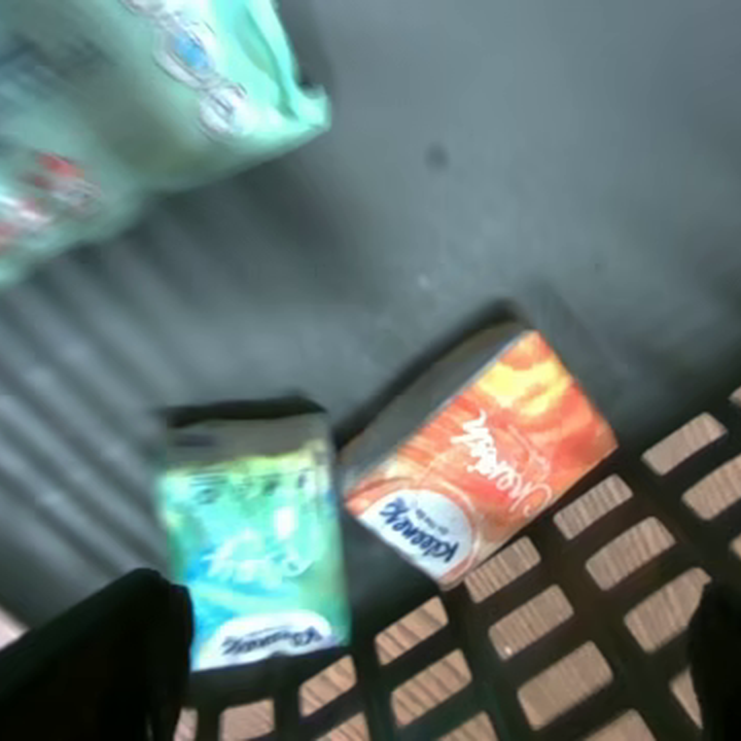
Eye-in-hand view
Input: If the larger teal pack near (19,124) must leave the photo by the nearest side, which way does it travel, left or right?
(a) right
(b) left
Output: b
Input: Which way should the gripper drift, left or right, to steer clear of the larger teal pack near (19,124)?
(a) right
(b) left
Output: a
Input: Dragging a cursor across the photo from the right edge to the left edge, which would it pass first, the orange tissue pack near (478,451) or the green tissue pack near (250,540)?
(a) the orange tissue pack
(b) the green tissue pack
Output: a
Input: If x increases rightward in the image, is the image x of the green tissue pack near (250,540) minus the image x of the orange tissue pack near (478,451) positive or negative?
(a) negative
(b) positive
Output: a
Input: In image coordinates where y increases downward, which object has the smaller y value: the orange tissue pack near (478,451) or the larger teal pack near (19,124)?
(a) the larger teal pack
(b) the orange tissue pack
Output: a
